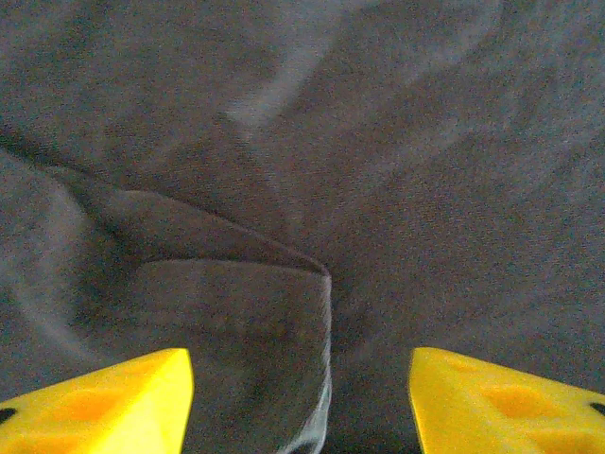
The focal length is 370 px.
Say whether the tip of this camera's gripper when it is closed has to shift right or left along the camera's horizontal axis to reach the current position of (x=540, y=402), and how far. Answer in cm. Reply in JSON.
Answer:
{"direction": "right", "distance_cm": 4.4}

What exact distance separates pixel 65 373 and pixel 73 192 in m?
0.064

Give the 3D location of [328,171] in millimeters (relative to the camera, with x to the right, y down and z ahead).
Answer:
(11, -20, 132)

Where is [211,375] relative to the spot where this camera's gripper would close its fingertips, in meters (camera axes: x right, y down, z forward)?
(-0.030, 0.015, 0.032)

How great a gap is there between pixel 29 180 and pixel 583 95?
19.9 cm

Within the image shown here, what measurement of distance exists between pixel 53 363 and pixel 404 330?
123 millimetres

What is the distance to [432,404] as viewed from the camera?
8.0 centimetres

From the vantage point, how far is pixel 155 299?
0.435 feet

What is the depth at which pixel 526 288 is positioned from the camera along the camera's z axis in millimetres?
131

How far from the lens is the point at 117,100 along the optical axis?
13.6cm

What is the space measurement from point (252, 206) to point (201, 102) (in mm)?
42

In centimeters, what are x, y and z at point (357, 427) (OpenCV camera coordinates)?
(2.2, 7.3, 13.6)

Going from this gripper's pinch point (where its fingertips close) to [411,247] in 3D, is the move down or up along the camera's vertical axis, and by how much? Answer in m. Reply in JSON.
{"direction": "up", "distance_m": 0.028}

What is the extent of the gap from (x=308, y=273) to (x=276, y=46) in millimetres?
82

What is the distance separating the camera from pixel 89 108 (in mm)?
137

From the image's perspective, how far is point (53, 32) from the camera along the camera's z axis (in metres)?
0.136

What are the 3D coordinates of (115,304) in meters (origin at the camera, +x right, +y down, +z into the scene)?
(-0.066, 0.028, 0.134)

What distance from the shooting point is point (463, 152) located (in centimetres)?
13.0

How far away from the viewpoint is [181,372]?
0.087 m

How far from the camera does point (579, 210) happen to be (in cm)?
12.8

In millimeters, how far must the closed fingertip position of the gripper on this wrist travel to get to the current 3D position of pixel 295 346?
32
